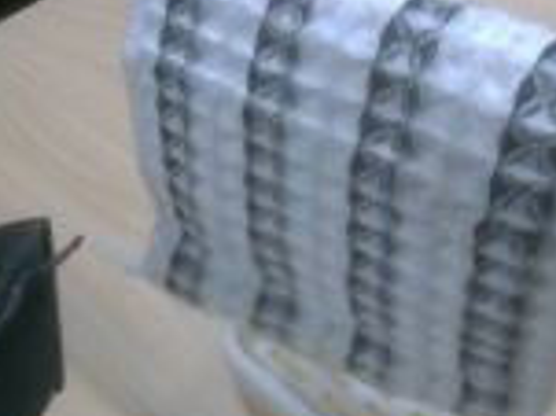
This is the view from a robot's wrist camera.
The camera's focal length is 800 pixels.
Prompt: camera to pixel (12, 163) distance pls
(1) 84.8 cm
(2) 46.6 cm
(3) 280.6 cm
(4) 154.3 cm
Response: 2

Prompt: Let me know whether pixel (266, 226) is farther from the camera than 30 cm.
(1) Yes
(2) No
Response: 2

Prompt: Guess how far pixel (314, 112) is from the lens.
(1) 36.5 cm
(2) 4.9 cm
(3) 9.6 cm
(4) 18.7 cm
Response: 4

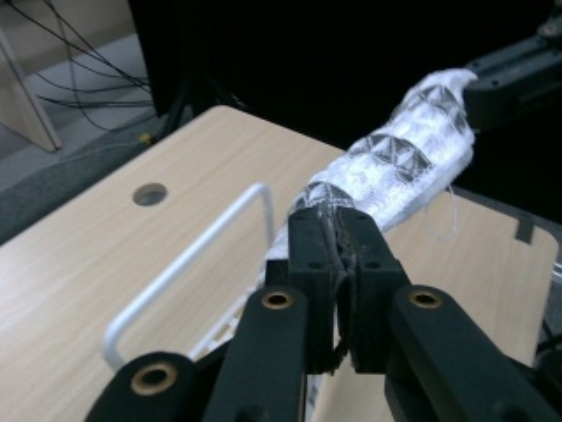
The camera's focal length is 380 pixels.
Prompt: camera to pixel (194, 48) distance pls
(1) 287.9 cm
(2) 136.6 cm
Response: 2

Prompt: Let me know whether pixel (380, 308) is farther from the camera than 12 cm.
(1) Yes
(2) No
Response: 2

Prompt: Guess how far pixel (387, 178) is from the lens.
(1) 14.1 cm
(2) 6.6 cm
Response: 1

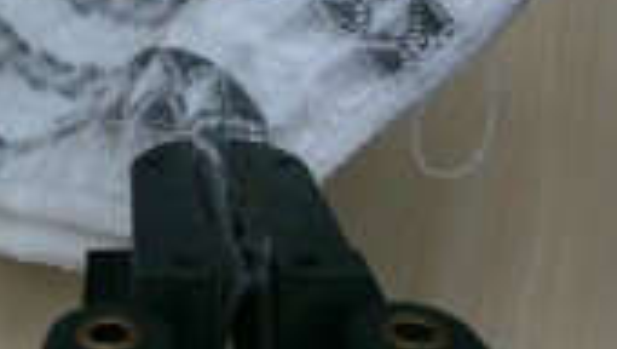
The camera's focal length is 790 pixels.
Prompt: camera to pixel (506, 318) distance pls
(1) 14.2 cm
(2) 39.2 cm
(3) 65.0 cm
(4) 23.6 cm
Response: 4

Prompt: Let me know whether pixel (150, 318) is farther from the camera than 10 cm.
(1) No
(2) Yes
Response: 1

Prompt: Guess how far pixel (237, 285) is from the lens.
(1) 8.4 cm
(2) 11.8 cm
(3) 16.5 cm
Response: 1

